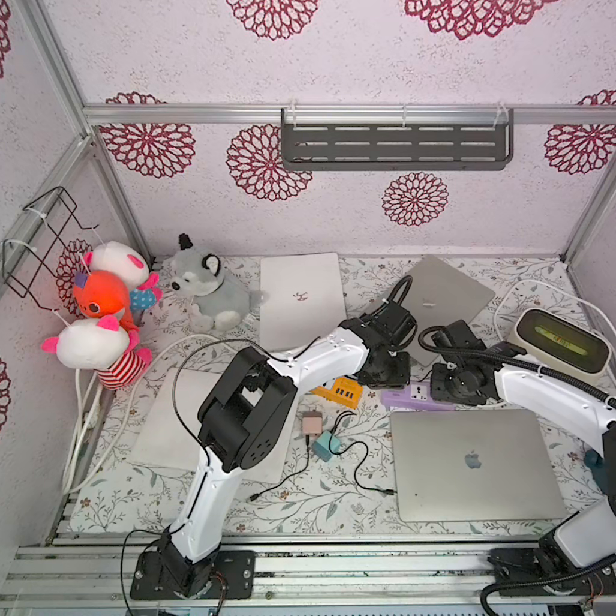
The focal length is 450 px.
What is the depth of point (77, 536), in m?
0.82
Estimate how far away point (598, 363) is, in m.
0.95
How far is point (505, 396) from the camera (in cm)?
62.8
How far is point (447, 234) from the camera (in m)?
1.23
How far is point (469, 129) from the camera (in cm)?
99.1
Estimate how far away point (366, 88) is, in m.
0.92
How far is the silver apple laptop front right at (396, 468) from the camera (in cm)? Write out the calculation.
True span ≈ 21.6 cm
Endpoints: (390, 412), (403, 523)
Span in the image = √((403 − 390)² + (523 − 412)²) = 112 px
Distance from the camera = focal length × true span ÷ span in the image = 450 × 21.6 ÷ 112 = 86.8 cm
